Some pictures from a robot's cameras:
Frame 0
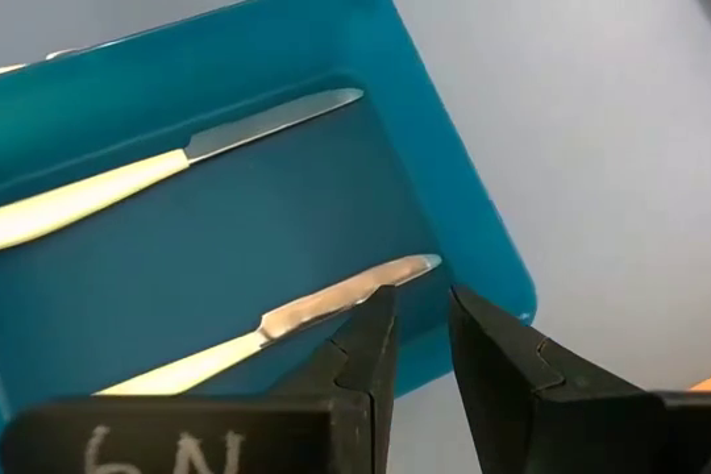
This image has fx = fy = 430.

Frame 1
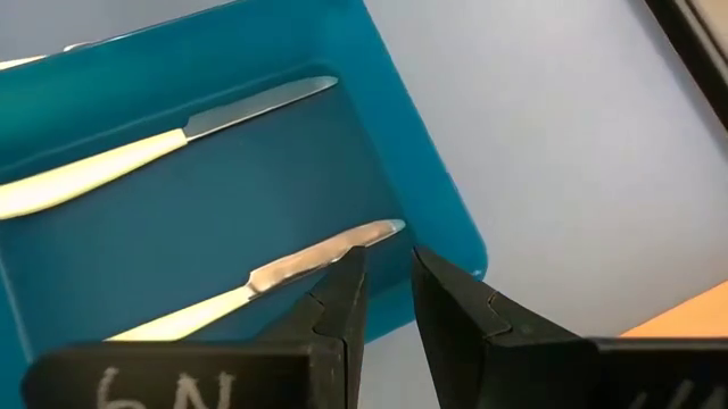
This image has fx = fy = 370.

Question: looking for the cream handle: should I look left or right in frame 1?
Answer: left

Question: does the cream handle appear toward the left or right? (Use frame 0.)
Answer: left

